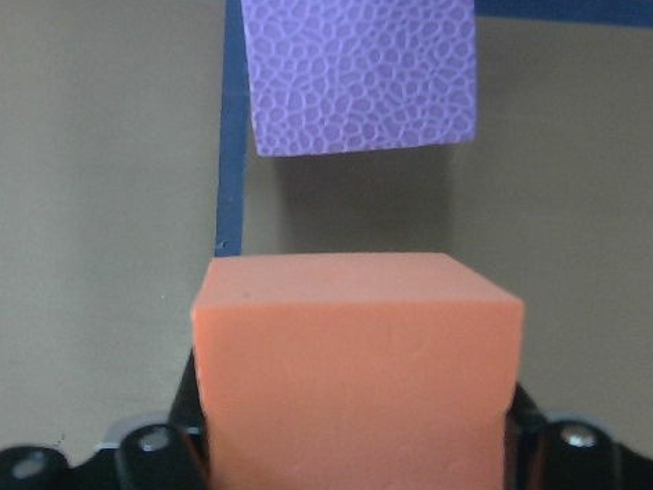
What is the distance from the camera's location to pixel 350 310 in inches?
4.60

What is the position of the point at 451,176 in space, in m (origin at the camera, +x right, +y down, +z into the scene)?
(0.046, -0.025, 0.239)

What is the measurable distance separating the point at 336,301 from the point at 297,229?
128 mm

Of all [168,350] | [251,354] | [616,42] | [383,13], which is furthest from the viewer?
[168,350]

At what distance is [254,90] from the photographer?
6.44 inches

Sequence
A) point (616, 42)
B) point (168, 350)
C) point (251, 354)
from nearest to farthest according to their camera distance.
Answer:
1. point (251, 354)
2. point (616, 42)
3. point (168, 350)

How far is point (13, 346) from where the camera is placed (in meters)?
0.255

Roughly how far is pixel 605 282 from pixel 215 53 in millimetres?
169

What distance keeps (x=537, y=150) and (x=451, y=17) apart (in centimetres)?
9.2

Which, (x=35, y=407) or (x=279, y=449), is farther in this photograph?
(x=35, y=407)

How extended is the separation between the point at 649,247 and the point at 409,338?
16.9cm

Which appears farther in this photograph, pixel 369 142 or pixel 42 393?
pixel 42 393

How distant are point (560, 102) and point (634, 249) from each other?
6.4 cm

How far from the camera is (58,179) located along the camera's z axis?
235 mm

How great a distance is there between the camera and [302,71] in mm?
162

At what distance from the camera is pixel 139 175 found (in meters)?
0.236

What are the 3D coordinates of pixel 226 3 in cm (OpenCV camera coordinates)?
(-3.4, -8.3, 21.8)

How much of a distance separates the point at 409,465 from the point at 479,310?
3.2cm

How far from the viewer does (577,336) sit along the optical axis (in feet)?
0.852

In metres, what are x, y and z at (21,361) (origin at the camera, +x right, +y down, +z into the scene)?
(-0.123, 0.047, 0.257)

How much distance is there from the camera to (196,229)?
242 millimetres

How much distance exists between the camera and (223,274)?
0.143 meters

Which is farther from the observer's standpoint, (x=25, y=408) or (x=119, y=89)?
(x=25, y=408)
